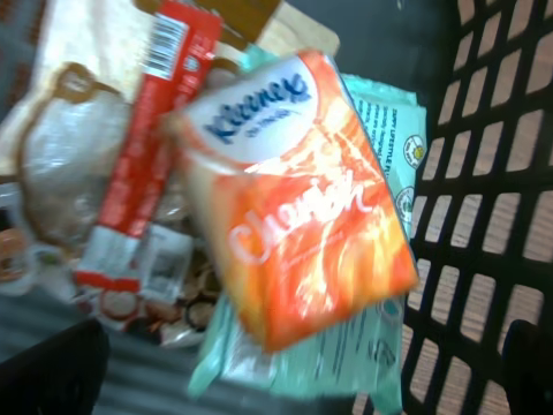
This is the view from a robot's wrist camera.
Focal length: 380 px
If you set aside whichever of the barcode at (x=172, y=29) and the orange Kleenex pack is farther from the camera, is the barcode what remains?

no

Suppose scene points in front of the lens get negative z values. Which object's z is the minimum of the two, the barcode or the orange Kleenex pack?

the barcode

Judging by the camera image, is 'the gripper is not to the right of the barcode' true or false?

false

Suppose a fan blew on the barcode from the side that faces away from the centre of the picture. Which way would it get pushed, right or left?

right

